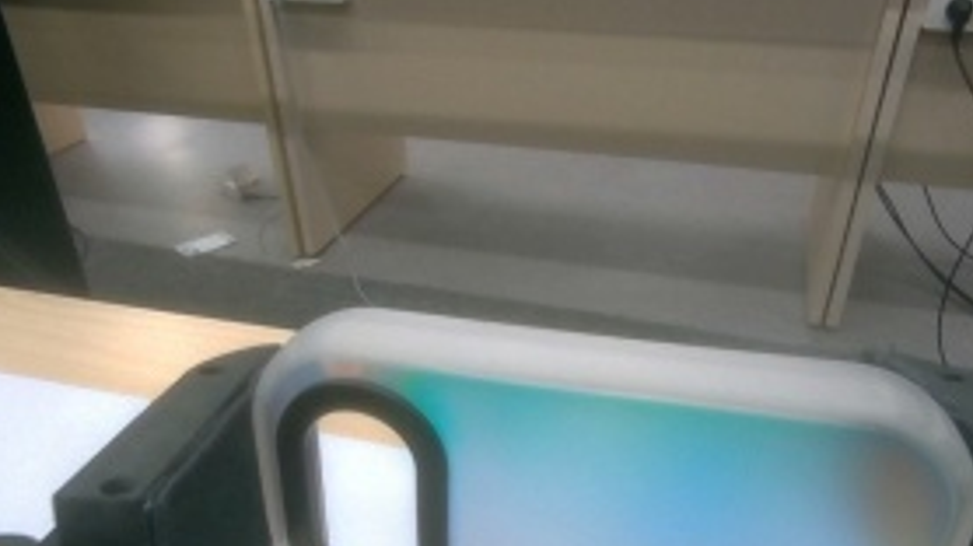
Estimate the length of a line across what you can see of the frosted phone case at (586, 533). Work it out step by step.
Real span ≈ 7.0 cm
Edge pixels: (274, 533), (967, 533)
Apparent span = 967 − 274 = 693 px
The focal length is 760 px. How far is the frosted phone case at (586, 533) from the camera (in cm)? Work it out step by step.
Distance = focal length × real span ÷ apparent span = 760 × 7.0 ÷ 693 = 7.7 cm
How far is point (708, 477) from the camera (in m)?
0.073
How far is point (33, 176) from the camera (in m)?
1.269
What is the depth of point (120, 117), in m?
2.696
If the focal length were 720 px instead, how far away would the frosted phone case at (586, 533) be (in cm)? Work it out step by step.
Distance = focal length × real span ÷ apparent span = 720 × 7.0 ÷ 693 = 7.3 cm
